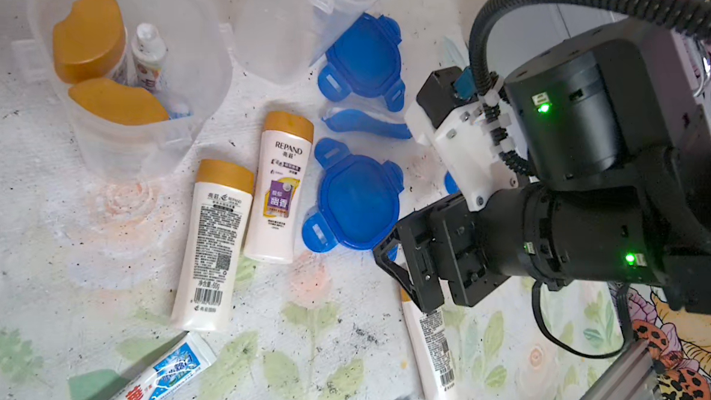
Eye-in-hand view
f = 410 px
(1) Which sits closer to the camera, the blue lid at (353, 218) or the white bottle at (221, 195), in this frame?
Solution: the white bottle
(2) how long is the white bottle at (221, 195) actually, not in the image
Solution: 118 millimeters
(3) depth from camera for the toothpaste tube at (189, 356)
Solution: 292 millimeters
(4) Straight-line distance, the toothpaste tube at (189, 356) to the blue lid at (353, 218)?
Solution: 166 millimeters
